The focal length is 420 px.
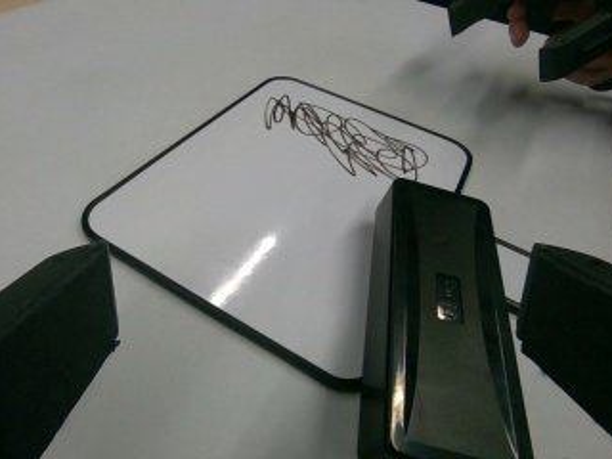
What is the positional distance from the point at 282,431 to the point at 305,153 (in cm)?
16.7

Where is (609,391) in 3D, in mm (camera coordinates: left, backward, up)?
(-50, -72, -27)

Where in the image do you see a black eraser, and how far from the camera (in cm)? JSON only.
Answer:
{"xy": [438, 324], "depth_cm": 15.5}

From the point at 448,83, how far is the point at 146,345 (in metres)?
0.336

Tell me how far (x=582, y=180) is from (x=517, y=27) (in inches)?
5.11

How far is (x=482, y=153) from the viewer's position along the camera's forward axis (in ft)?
0.996

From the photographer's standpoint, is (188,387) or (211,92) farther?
(211,92)

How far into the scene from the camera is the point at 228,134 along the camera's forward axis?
0.266 metres

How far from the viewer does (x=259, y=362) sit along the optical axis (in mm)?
166

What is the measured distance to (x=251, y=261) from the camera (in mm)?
198

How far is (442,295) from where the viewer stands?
0.537 ft

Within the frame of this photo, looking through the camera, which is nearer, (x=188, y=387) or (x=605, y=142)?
(x=188, y=387)

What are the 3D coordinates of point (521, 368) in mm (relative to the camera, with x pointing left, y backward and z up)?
(-92, -183, -60)

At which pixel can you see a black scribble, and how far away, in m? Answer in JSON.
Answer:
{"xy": [347, 144], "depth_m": 0.278}

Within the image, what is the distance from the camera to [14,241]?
189 millimetres

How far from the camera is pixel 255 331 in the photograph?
0.563ft

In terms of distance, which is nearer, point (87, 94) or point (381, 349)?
point (381, 349)

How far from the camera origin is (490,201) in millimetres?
265

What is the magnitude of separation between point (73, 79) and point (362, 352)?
0.279 metres

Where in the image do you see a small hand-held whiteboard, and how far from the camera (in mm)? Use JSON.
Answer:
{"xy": [238, 220], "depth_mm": 215}
